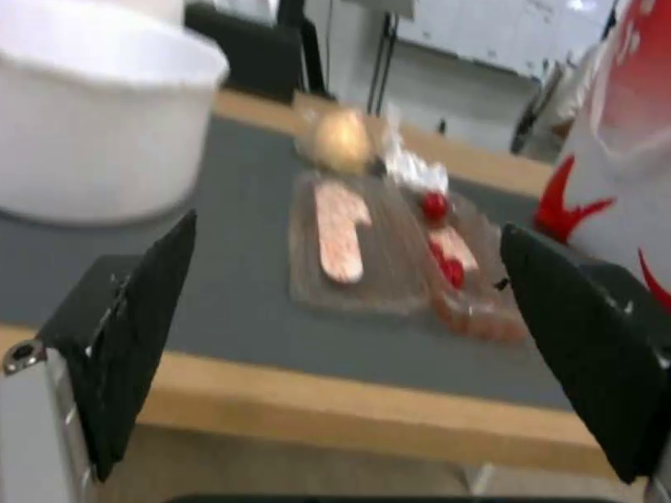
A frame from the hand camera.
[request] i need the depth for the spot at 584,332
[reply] Along the camera's viewing axis, the spot at 584,332 is 9.5 cm out.
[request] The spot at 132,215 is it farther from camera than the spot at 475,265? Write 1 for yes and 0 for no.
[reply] 0
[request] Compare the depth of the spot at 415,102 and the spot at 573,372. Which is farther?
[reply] Given the spot at 415,102 and the spot at 573,372, the farther one from the lens is the spot at 415,102.
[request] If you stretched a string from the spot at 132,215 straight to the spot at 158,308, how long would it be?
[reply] The straight-line distance between the spot at 132,215 and the spot at 158,308 is 24.3 cm.
